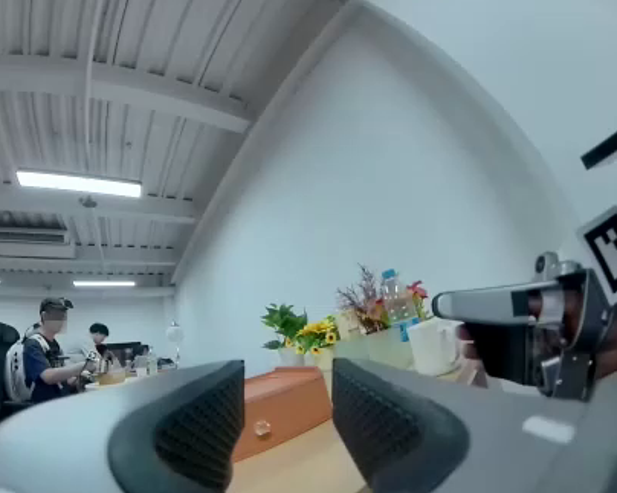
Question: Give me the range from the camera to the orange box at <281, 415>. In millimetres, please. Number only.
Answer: 262

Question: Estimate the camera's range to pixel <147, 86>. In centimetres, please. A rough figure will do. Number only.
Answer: 135

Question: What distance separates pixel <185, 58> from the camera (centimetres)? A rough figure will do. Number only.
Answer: 150

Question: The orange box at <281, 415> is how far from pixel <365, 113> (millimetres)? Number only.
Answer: 1498

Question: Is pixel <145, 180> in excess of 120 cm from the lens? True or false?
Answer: True.

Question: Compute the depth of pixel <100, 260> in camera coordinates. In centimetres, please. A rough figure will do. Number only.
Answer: 338

